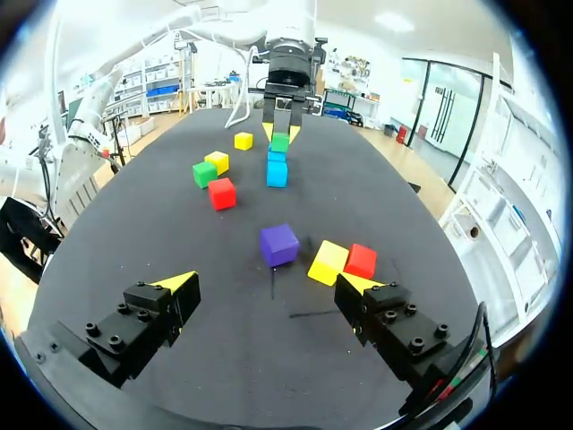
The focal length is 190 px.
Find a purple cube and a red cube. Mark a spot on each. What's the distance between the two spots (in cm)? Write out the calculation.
Purple cube: pixel (279, 242), depth ~ 18.1 cm
Red cube: pixel (221, 190), depth ~ 23.5 cm
Offset across the image ~ 9.2 cm
Depth offset = 23.5 - 18.1 = 5.4 cm
Distance = sqrt(offset across the image**2 + depth offset**2) = sqrt(9.2**2 + 5.4**2) = 10.7 cm
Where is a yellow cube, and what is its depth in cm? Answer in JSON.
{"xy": [329, 263], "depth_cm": 16.6}
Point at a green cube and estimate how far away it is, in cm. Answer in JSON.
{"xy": [203, 170], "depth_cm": 26.9}
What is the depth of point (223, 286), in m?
0.170
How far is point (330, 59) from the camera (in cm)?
309.7
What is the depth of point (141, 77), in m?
2.813
